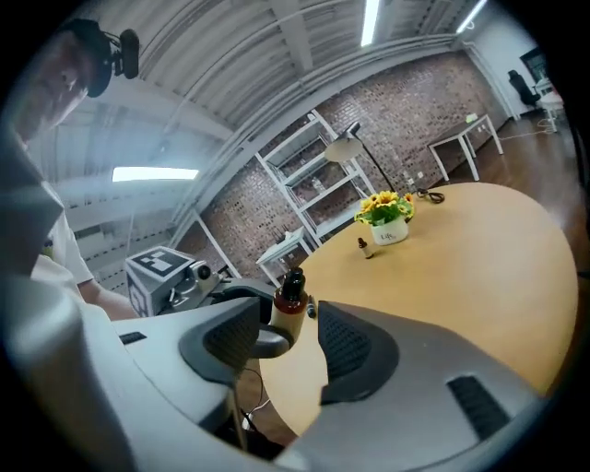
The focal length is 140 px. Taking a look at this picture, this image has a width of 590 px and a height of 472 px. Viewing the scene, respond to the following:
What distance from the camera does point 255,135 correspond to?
7.579 feet

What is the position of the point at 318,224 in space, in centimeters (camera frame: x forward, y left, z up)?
(247.3, -47.7, 10.9)

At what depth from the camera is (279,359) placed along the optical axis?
0.283 meters

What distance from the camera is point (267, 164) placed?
6.455 ft

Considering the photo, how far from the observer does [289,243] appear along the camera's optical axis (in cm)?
186.3

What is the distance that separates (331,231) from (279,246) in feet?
3.240

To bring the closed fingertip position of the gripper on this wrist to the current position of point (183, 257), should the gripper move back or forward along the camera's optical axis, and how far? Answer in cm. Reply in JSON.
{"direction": "forward", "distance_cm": 4.9}

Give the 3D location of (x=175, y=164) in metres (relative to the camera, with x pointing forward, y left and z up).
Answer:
(1.975, 2.148, 1.218)

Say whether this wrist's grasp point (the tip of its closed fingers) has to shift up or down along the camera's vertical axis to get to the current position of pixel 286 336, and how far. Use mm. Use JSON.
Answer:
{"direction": "down", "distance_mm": 35}

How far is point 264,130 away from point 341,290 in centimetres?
285.3

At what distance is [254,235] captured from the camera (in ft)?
9.362

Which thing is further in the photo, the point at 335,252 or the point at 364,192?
the point at 364,192

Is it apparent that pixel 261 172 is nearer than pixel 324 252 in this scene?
No

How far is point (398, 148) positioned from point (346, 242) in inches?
93.86

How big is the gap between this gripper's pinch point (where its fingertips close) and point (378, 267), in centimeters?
38.9

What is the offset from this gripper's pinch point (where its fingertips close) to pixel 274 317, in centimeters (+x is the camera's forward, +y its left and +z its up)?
(0.4, 0.9, -2.4)

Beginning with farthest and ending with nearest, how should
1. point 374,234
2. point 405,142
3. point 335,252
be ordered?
point 405,142, point 335,252, point 374,234

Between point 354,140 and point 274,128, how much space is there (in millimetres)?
2410

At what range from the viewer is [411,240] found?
1.198 feet

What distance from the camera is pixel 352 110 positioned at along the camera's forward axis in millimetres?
1835

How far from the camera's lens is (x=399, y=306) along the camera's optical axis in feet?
0.743

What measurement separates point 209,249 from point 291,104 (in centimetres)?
371.5

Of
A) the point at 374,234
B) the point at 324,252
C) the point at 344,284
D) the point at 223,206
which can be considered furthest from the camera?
the point at 223,206

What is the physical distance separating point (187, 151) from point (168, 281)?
2.859 metres

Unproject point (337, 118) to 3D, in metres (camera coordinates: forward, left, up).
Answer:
(1.940, -0.787, 1.924)

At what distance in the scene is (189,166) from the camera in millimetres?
2195

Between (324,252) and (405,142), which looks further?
(405,142)
